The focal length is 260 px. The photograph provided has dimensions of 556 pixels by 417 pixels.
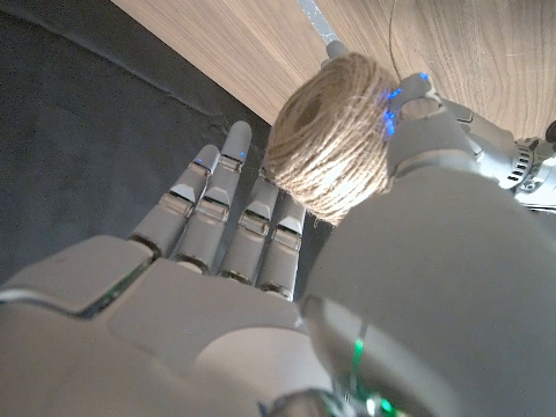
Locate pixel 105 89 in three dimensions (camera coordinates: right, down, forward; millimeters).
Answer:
(-280, -178, 393)

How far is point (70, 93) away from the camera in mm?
360

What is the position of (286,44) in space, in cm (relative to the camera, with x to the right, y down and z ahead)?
(1.1, -23.5, 41.3)

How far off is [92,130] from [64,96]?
5.3cm

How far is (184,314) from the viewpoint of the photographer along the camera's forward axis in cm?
6.1

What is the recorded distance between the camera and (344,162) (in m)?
0.11

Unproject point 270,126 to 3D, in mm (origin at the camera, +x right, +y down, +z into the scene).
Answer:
(-24, -199, 690)

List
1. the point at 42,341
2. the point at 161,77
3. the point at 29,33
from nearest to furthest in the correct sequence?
the point at 42,341 → the point at 29,33 → the point at 161,77

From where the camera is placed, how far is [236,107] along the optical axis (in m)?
0.59

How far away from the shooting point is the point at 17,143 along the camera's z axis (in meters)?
0.32

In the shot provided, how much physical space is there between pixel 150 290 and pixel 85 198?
423mm

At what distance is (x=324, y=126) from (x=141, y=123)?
43.2cm

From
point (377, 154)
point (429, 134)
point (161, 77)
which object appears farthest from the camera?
point (161, 77)

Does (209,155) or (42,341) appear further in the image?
(209,155)

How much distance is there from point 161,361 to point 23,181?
443 mm

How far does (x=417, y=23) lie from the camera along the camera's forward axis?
34.4 centimetres

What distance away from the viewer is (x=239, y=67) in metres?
0.49

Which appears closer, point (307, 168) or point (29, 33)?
point (307, 168)

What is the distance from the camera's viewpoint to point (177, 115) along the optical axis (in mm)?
483

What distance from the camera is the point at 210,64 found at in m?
0.49

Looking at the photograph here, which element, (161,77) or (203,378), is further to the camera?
(161,77)

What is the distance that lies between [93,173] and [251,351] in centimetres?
44.9

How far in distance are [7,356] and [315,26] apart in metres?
0.43
